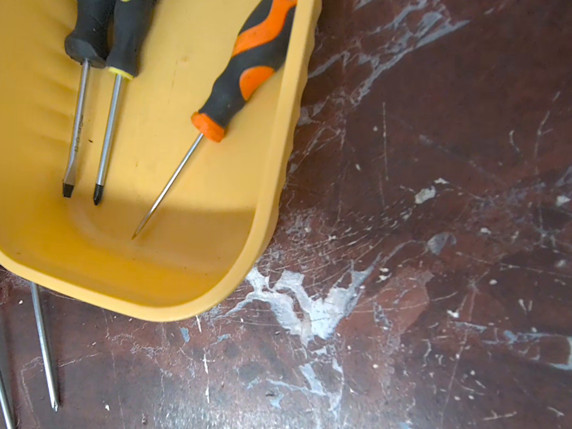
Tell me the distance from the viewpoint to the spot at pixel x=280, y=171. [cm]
13.5cm
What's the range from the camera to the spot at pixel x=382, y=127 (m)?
0.194m
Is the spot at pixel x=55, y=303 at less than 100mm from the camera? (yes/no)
no
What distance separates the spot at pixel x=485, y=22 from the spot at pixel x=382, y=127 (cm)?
5.7cm
